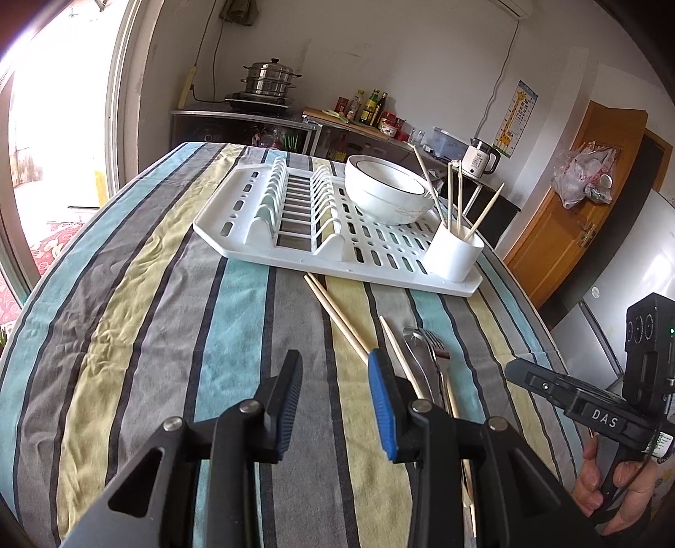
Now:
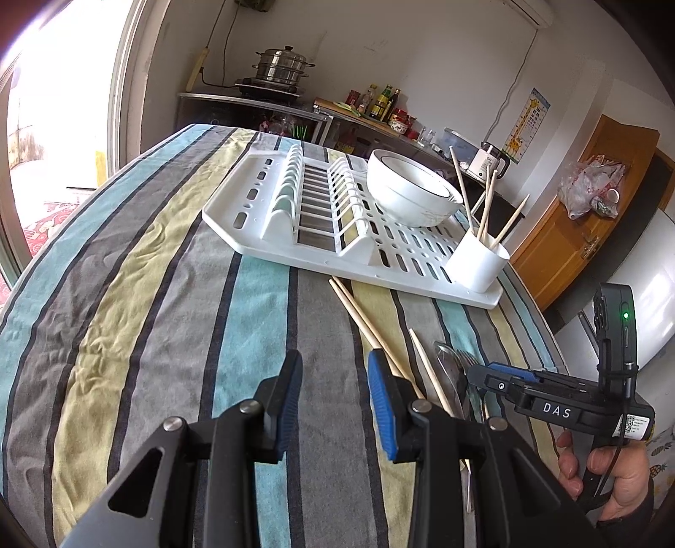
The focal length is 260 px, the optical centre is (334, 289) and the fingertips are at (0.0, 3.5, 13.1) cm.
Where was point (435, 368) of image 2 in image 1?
[404, 350]
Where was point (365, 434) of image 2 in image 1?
[332, 407]
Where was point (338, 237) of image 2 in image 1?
[314, 239]
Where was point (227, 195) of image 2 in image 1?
[216, 208]
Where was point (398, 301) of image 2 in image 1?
[371, 292]
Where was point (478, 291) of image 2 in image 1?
[455, 280]
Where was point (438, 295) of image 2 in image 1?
[413, 285]
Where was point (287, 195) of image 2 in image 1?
[266, 204]
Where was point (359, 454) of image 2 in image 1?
[325, 424]
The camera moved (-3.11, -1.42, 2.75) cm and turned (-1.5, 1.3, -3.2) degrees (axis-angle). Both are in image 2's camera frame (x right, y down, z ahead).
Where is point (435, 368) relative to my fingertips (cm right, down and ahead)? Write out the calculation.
Same point in image 1: (404, 350)
Lens distortion: too large to triangulate
Depth by eye ≈ 20.9 cm
Right of the camera ≈ 9.0 cm
Down from the camera ≈ 6.9 cm
From the fingertips = (right, down, depth) - fingertips = (9.0, 6.9, 20.9) - (0.0, 3.5, 13.1) = (9.0, 3.4, 7.8) cm
Is that point where the fingertips would close? no
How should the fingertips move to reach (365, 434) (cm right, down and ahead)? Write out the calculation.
Same point in image 1: (332, 407)
Lens distortion: too large to triangulate
Depth by eye ≈ 15.2 cm
Right of the camera ≈ 2.1 cm
Down from the camera ≈ 9.6 cm
From the fingertips = (right, down, depth) - fingertips = (2.1, 9.6, 15.2) - (0.0, 3.5, 13.1) = (2.1, 6.1, 2.1) cm
Is that point where the fingertips would close? no
